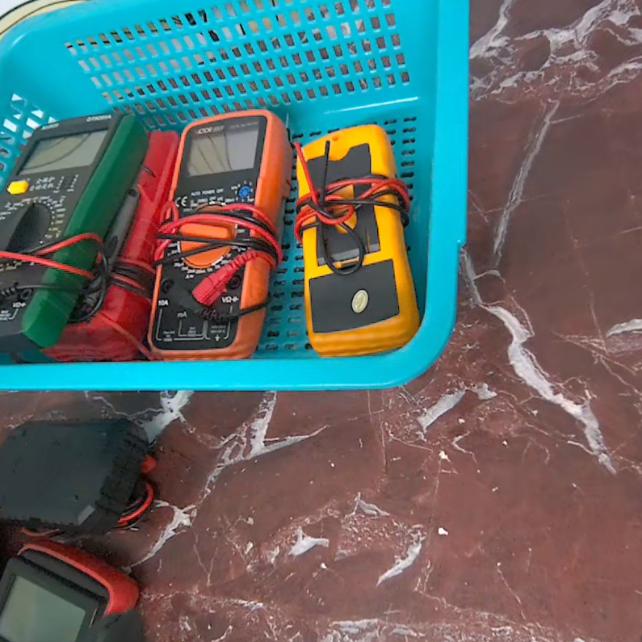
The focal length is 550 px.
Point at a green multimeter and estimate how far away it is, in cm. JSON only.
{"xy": [59, 198], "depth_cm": 35.0}
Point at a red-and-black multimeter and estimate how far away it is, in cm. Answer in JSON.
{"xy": [59, 588], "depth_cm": 34.0}
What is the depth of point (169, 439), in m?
0.387
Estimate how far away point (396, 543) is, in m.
0.320
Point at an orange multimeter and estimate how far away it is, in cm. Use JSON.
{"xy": [220, 248], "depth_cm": 35.7}
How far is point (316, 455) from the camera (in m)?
0.351
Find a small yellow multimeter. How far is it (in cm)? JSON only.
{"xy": [355, 201], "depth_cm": 34.2}
